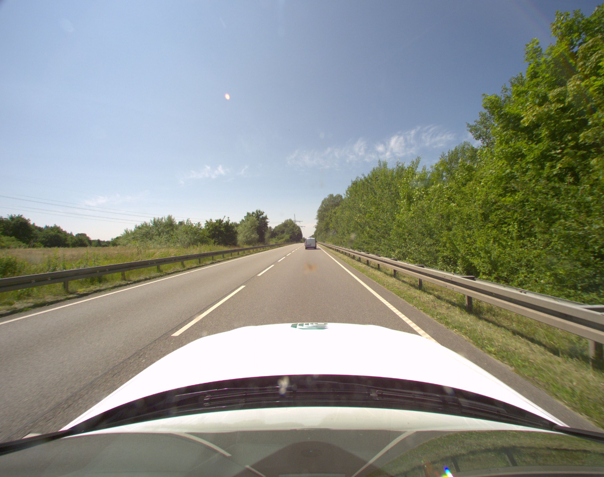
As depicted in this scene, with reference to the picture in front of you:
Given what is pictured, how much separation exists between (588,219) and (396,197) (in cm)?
1308

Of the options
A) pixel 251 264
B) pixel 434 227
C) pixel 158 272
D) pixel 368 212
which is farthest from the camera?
pixel 368 212

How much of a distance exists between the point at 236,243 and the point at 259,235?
12.2 meters

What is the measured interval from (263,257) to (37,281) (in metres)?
14.7

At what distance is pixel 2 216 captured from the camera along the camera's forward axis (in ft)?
213

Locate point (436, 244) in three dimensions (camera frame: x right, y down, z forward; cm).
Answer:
(556, 32, 968)

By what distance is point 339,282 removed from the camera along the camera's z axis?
25.7ft

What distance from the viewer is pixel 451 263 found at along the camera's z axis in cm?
831

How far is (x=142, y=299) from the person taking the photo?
19.5 ft

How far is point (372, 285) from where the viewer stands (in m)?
7.14

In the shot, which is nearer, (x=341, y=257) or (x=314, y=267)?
(x=314, y=267)

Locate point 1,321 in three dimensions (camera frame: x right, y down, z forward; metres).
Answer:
(-5.85, 1.60, 4.34)

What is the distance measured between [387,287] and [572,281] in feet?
12.0

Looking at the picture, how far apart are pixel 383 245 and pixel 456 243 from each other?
6.20 metres

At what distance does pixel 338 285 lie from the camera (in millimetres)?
7344

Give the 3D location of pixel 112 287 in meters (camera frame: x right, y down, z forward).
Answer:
(-6.28, 1.63, 7.34)

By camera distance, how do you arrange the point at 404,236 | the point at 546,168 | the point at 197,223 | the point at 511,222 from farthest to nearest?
the point at 197,223 → the point at 404,236 → the point at 511,222 → the point at 546,168

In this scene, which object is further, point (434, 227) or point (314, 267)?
point (314, 267)

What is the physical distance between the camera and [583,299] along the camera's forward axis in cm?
405

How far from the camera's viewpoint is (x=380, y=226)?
15898mm

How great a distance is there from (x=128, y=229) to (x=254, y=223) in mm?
22382

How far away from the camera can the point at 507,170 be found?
741 cm

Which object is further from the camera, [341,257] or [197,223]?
[197,223]
